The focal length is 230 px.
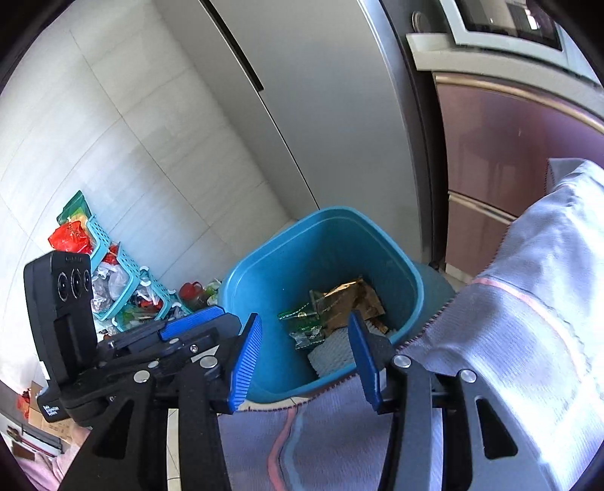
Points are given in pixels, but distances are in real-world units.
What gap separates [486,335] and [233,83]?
1.02m

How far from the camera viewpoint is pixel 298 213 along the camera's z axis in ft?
4.26

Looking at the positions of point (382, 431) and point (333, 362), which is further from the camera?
point (333, 362)

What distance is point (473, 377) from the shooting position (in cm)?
6.0

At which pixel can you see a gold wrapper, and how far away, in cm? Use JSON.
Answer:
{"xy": [347, 297], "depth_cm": 34.6}

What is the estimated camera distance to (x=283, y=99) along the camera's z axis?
594 mm

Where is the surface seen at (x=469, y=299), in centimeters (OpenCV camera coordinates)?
(10.3, 2.4, 11.7)

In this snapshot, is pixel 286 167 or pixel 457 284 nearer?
pixel 457 284

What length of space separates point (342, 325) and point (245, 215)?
1.10 m

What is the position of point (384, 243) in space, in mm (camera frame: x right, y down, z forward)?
(79, -18, 221)

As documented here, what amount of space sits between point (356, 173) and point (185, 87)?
0.94m

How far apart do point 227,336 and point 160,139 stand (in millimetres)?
1140

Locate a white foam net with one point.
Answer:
[332, 357]

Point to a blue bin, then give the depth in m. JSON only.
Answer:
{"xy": [291, 257], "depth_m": 0.314}

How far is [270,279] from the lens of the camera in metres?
0.32

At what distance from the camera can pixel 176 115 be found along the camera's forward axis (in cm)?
83.0

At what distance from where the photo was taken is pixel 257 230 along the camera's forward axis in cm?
140.9

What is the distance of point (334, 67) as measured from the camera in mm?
376

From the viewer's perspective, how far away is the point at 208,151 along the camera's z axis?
3.346 ft

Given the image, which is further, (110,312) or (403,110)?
(110,312)
